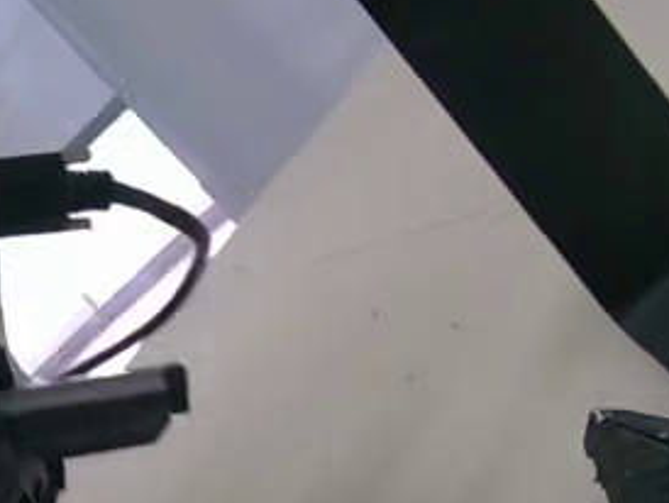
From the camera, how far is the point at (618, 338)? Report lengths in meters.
about 0.348 metres

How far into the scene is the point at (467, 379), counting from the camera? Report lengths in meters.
about 0.387 metres

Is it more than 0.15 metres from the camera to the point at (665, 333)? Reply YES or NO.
YES

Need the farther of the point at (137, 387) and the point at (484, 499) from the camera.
the point at (484, 499)

